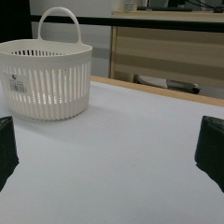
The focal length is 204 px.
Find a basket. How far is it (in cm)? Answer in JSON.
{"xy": [42, 81], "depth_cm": 27.5}
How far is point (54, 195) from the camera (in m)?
0.189
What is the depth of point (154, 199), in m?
0.186
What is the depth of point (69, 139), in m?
0.270
